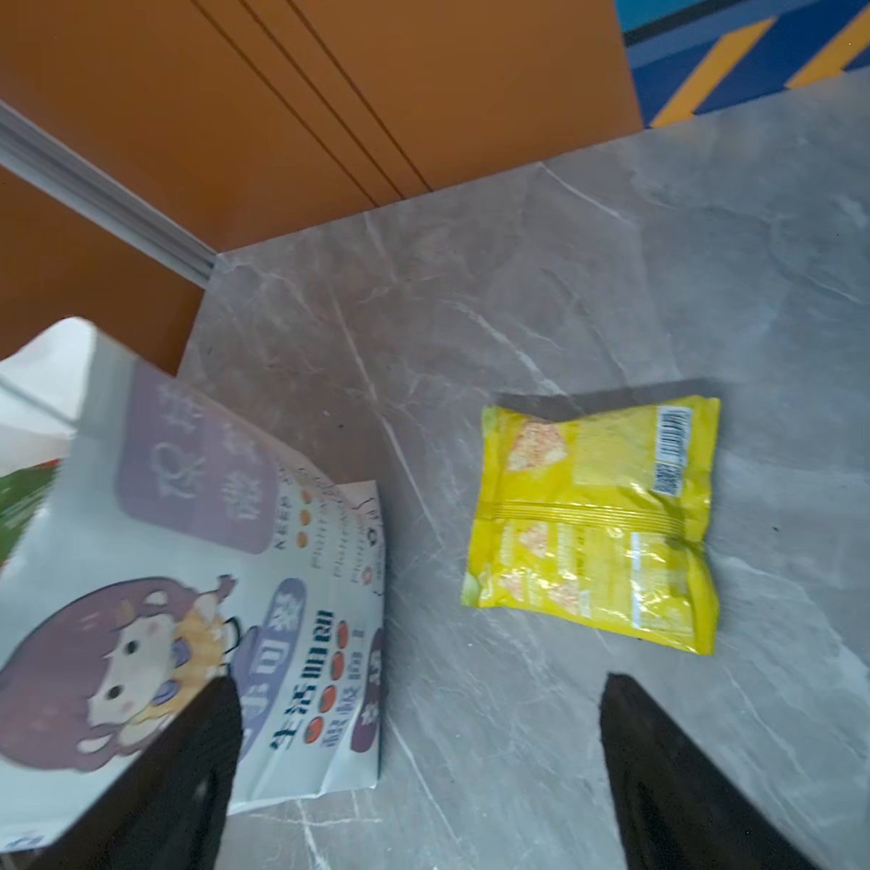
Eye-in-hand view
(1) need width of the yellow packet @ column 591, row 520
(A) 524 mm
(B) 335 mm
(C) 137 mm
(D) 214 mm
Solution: C
